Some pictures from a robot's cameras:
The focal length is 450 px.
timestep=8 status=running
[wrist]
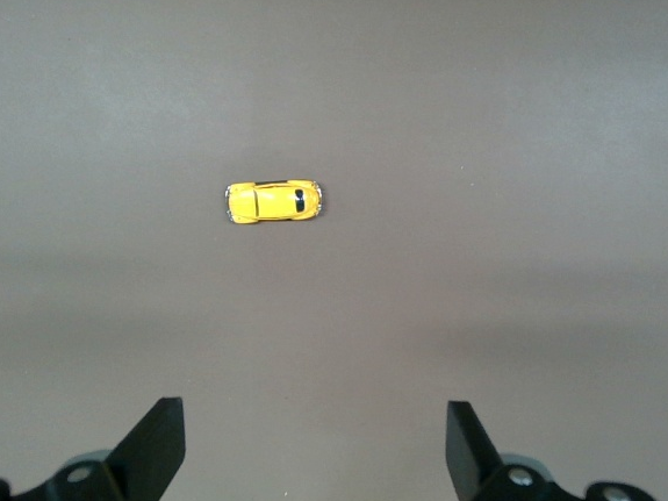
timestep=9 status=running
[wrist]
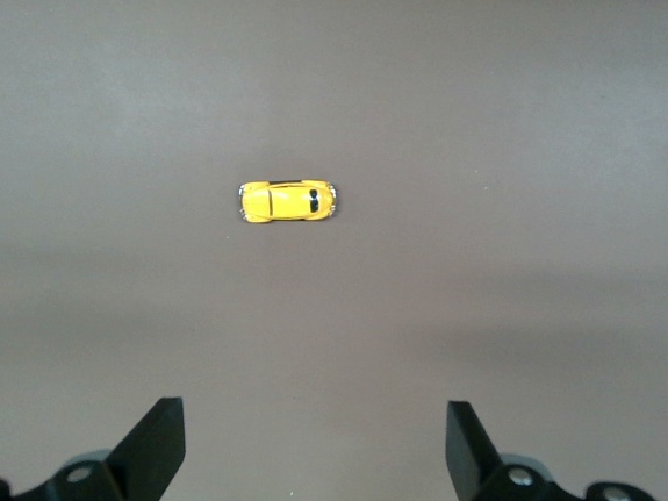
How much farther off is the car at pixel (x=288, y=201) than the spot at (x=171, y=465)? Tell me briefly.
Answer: 368mm, approximately.
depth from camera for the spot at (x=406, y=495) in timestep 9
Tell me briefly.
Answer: That's 605mm.
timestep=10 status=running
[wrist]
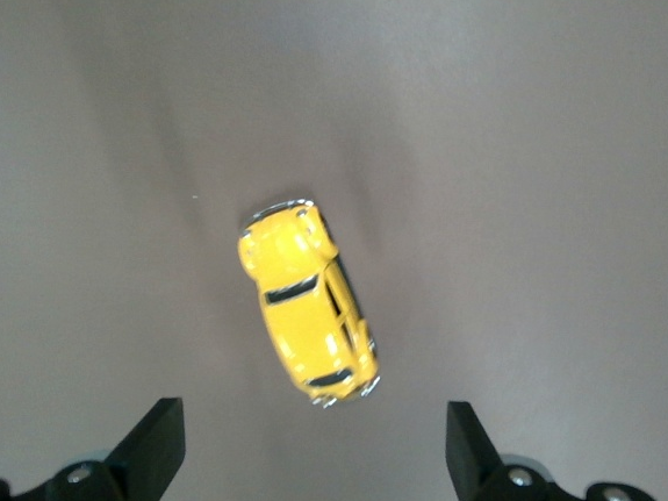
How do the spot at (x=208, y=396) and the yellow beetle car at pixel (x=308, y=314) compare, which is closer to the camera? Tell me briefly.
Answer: The nearer one is the yellow beetle car at pixel (x=308, y=314).
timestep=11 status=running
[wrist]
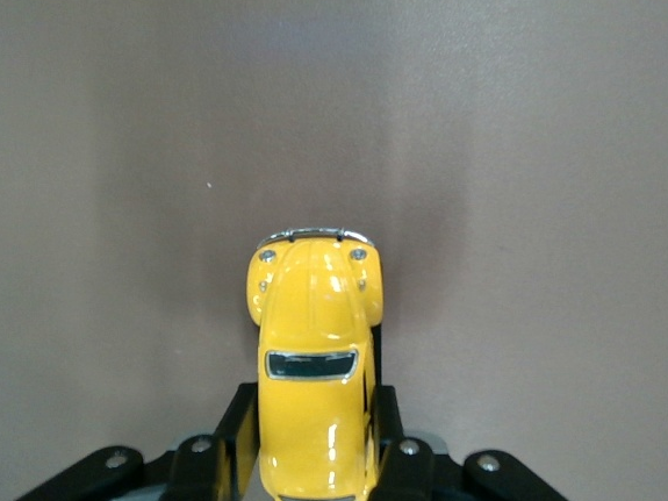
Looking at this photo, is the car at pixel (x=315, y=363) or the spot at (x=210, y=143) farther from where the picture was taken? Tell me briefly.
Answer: The spot at (x=210, y=143) lies farther out.
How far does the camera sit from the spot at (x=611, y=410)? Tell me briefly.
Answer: Maybe 174mm.
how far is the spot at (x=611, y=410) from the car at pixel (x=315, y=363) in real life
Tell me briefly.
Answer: 123mm or so.
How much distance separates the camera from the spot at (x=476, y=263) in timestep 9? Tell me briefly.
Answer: I'd estimate 544mm.
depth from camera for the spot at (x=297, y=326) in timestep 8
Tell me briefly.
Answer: It's 571mm away.
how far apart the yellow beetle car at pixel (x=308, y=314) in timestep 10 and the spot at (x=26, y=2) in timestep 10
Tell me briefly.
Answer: I'd say 221mm.
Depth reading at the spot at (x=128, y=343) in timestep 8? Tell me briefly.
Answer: The camera is 586mm from the spot at (x=128, y=343) in timestep 8.
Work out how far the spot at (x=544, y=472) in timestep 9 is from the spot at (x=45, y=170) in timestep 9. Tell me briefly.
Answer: About 743mm apart.
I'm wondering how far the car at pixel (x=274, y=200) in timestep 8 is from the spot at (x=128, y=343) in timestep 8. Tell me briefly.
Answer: About 276mm, straight-line.
